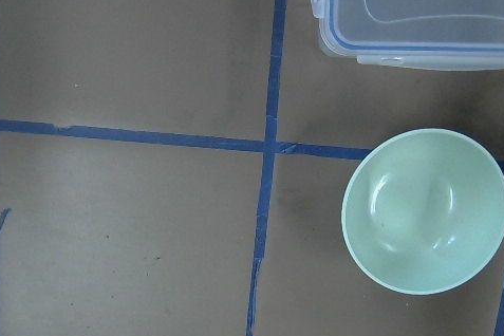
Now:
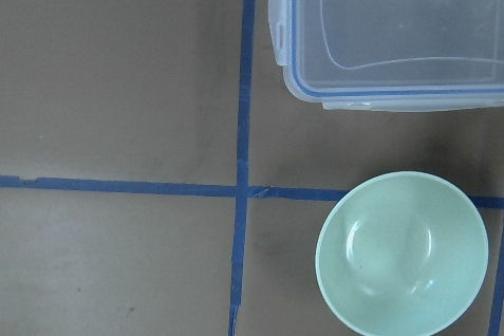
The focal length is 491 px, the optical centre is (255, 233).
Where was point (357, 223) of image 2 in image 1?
[381, 181]
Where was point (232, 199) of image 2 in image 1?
[260, 154]
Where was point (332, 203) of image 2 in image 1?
[357, 161]
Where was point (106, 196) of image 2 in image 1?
[137, 145]
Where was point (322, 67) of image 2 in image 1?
[359, 19]
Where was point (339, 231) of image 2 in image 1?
[364, 189]
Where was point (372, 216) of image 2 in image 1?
[395, 175]
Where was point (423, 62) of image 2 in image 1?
[456, 19]
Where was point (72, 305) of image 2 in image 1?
[100, 252]
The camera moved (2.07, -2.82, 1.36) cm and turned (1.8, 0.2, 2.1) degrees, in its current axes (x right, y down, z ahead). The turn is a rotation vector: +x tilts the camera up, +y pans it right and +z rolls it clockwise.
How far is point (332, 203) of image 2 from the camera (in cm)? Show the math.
In image 1: (357, 161)
Lens distortion: small
Corrected for the turn = (357, 161) rotated by (-1.8, -0.2, -2.1) degrees = (352, 173)
Disparity in y = 173 - 203 = -30 px
Pixels from centre = 173 - 233 = -60 px
Depth = (focal length · move down - pixels from centre · move ahead) / disparity = (491 · (-2.82) - (-60) · 1.36) / (-30) = (-1384.62 - (-81.6)) / (-30) = -1303.02 / (-30) = 43.4 cm
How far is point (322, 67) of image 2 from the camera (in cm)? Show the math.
In image 1: (359, 19)
Lens distortion: small
Corrected for the turn = (359, 19) rotated by (-1.8, -0.2, -2.1) degrees = (348, 34)
Disparity in y = 34 - 67 = -33 px
Pixels from centre = 34 - 233 = -199 px
Depth = (focal length · move down - pixels from centre · move ahead) / disparity = (491 · (-2.82) - (-199) · 1.36) / (-33) = (-1384.62 - (-270.64)) / (-33) = -1113.98 / (-33) = 33.8 cm
